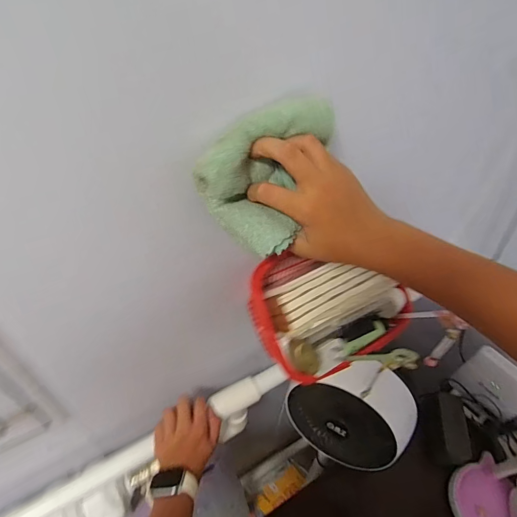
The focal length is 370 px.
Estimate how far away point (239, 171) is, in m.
0.27
